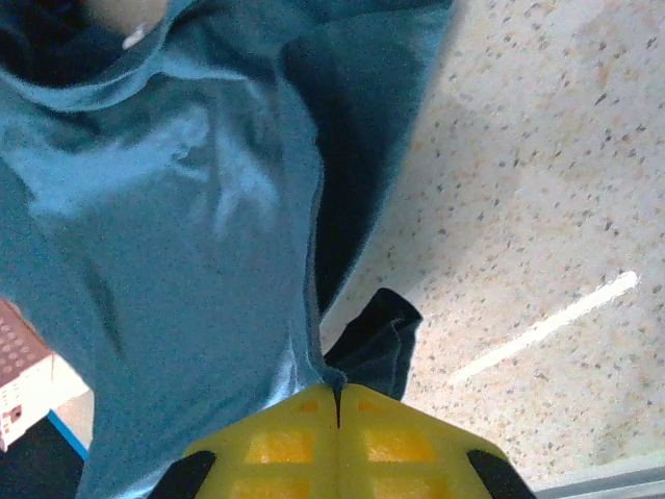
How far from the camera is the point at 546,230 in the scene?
0.594 feet

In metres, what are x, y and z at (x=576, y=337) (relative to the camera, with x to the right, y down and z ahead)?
(0.117, 0.042, 0.194)

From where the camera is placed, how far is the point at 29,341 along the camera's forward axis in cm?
59.7

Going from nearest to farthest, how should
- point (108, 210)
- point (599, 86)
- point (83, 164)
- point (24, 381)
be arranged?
1. point (599, 86)
2. point (83, 164)
3. point (108, 210)
4. point (24, 381)

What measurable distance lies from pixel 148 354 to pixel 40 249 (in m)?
0.186

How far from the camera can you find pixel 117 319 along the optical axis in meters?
0.429

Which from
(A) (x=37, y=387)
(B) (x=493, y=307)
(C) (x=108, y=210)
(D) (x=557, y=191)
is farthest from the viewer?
(A) (x=37, y=387)

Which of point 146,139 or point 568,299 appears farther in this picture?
point 146,139

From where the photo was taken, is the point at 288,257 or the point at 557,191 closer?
the point at 557,191

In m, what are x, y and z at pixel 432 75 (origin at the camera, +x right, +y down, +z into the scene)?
(0.044, -0.077, 0.180)

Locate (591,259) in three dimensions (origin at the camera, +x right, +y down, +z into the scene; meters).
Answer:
(0.113, 0.005, 0.176)

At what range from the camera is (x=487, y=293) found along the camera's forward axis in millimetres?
208

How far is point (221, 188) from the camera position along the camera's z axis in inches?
10.89

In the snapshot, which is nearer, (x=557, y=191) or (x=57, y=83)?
(x=557, y=191)

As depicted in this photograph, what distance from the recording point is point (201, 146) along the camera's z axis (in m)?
0.265

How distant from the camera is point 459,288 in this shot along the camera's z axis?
215 millimetres

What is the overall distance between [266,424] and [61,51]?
0.308 metres

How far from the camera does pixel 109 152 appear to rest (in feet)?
0.933

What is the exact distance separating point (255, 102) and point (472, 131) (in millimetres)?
123

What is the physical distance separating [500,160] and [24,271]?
22.04 inches

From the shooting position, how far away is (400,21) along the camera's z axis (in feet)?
0.575

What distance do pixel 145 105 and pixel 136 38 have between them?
0.043 m

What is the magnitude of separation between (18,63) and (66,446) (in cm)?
82.7
